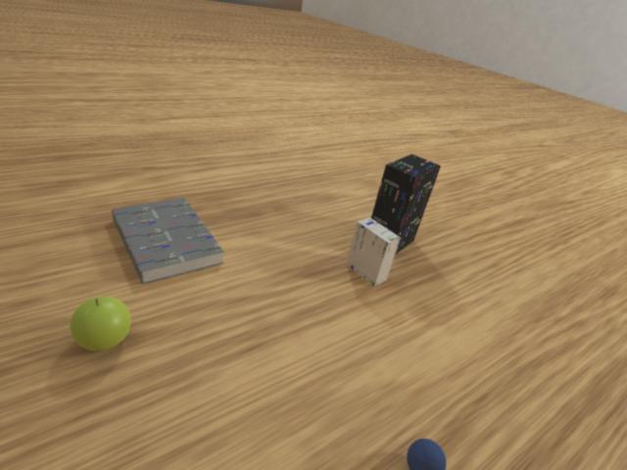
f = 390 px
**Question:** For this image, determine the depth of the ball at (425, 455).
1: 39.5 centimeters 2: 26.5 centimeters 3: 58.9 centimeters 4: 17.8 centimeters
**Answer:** 1: 39.5 centimeters

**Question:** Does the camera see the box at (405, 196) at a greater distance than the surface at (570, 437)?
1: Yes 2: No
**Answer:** 1: Yes

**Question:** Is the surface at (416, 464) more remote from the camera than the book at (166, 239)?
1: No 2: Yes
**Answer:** 1: No

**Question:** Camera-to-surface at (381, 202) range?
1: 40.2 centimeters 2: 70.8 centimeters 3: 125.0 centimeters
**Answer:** 2: 70.8 centimeters

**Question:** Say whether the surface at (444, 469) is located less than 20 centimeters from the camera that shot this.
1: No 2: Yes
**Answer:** 1: No

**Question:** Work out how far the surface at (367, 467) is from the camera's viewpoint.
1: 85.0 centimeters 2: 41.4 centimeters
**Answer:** 2: 41.4 centimeters

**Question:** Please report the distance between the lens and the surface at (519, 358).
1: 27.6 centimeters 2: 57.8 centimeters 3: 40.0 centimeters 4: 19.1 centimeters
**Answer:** 2: 57.8 centimeters

